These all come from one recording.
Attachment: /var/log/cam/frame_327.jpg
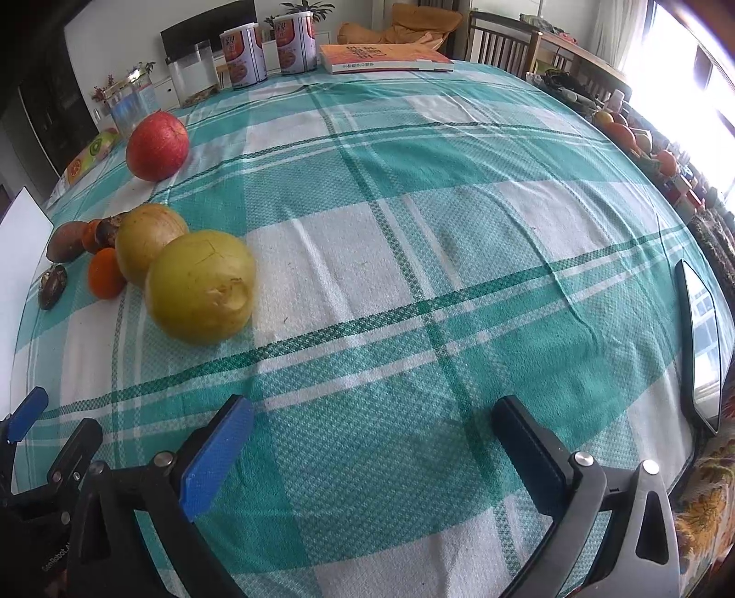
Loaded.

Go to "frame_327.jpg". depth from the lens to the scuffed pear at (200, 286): 91 mm.
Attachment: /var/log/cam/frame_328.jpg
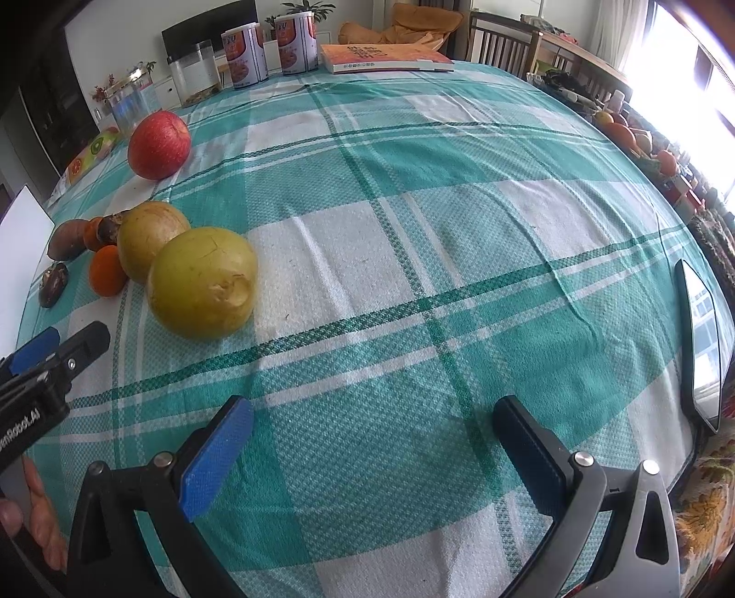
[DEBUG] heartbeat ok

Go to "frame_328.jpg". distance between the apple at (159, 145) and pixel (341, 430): 260 mm.
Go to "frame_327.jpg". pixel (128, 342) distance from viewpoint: 119 mm.
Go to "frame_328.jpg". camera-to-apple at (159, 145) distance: 156 mm.
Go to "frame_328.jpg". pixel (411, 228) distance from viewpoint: 154 mm.
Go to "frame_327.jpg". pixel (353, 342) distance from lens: 122 mm.
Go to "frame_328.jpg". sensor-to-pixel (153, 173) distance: 174 mm.
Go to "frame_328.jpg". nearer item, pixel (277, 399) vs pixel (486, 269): Pixel (277, 399).
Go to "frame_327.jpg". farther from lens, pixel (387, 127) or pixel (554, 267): Pixel (387, 127).
